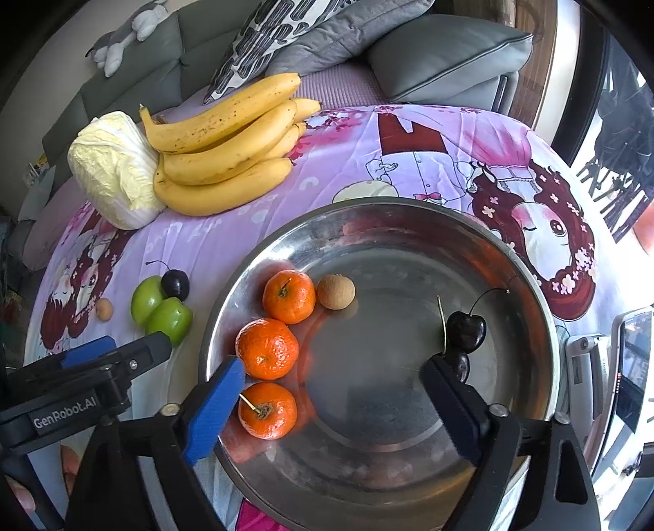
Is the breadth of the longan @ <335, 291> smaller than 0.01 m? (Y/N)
N
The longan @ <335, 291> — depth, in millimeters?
166 mm
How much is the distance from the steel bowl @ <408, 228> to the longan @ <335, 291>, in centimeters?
7.5 cm
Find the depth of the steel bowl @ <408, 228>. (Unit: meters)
0.181 m
